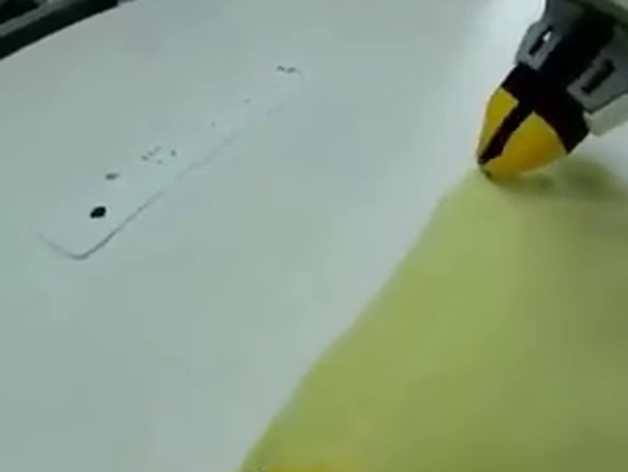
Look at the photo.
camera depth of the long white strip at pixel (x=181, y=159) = 25.5 cm.
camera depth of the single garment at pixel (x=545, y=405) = 13.6 cm.
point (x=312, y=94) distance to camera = 32.5 cm.
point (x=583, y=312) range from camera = 16.8 cm.
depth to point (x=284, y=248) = 19.7 cm.
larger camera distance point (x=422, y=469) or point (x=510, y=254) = Point (x=510, y=254).
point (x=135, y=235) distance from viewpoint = 20.3 cm.
